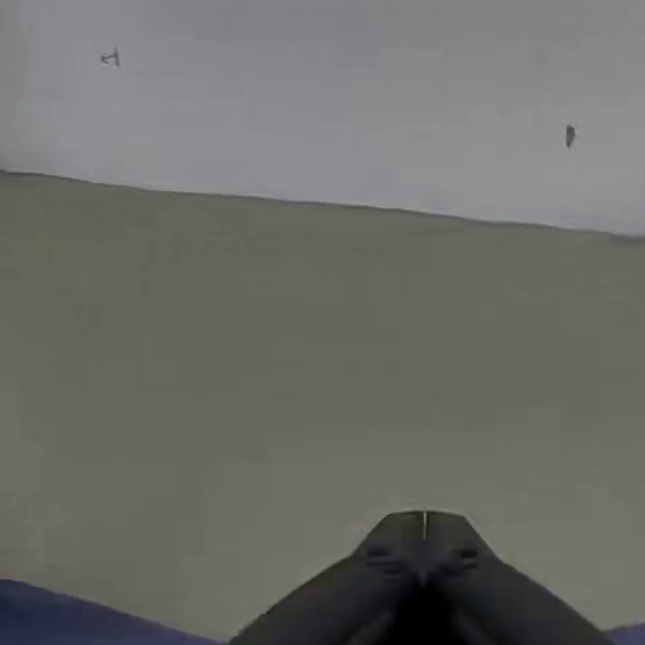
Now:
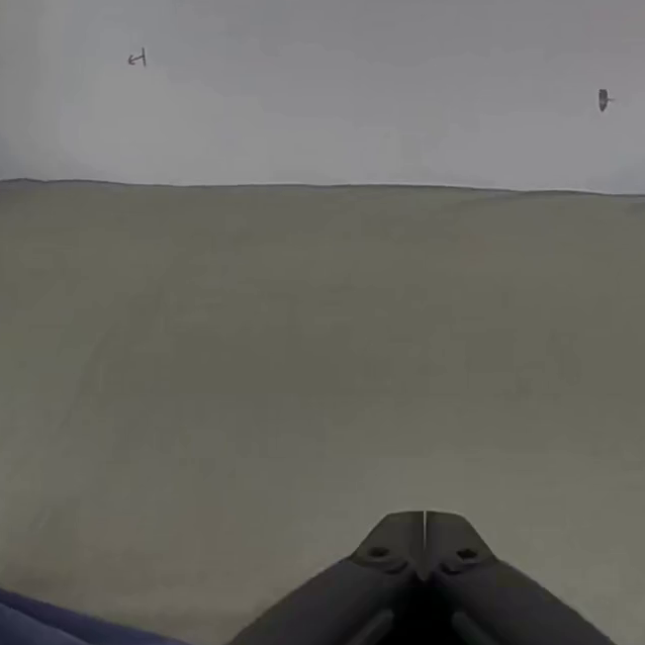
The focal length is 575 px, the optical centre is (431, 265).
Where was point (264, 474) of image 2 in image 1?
[216, 499]
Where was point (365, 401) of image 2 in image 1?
[319, 431]
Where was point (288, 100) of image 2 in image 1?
[259, 112]
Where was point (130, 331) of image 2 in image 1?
[87, 340]
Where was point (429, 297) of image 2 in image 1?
[386, 326]
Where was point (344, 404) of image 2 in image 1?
[297, 432]
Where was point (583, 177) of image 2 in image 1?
[546, 210]
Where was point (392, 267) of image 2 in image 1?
[351, 292]
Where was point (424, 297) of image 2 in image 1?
[381, 326]
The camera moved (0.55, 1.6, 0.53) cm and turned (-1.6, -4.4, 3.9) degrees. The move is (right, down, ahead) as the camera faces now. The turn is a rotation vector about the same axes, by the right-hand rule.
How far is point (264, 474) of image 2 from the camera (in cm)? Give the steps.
Same point in image 1: (216, 499)
Lens distortion: too large to triangulate
Depth: about 34.7 cm
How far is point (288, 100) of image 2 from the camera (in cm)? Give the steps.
Same point in image 1: (259, 112)
Lens distortion: too large to triangulate
Depth: about 111.6 cm
